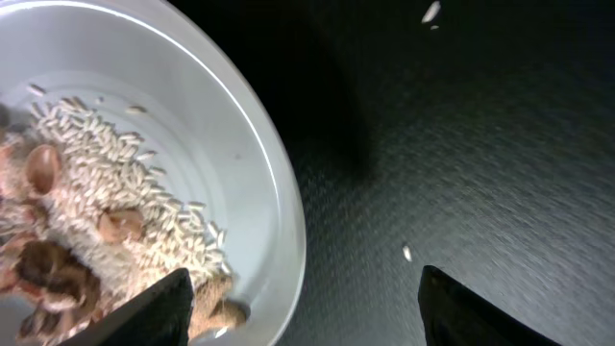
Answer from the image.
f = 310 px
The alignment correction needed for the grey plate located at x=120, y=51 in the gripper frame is 6.9cm to the left and 6.2cm up.
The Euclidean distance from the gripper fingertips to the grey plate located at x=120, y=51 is 10.7cm.
